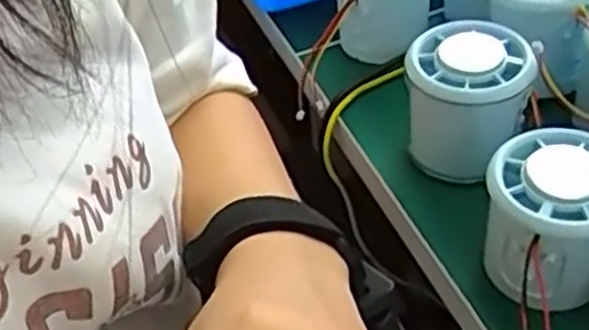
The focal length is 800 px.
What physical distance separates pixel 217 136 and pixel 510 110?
0.136 metres

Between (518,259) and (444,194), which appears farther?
(444,194)

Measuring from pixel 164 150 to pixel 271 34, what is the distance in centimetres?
21.8

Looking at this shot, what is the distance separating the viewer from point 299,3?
485 mm

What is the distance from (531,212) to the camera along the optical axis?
0.297 meters

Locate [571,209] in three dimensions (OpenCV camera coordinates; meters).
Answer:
(0.102, 0.017, 0.294)

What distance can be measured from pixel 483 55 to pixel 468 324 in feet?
0.401

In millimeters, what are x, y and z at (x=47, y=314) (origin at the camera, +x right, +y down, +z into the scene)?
(-78, 48, 250)

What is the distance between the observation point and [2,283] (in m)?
0.227

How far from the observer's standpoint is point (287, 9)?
1.604 ft

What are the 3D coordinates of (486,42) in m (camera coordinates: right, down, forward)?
(0.087, -0.056, 0.366)

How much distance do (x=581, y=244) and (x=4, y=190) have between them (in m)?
0.204

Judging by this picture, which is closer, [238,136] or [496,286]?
[496,286]

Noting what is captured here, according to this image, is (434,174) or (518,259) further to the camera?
(434,174)

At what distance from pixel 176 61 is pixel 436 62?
4.77 inches

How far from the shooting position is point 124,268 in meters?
0.267

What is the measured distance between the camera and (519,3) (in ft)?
1.286

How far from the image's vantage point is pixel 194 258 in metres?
0.294

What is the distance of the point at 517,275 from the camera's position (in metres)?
0.318

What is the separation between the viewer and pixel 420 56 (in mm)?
362

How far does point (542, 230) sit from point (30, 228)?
0.599ft
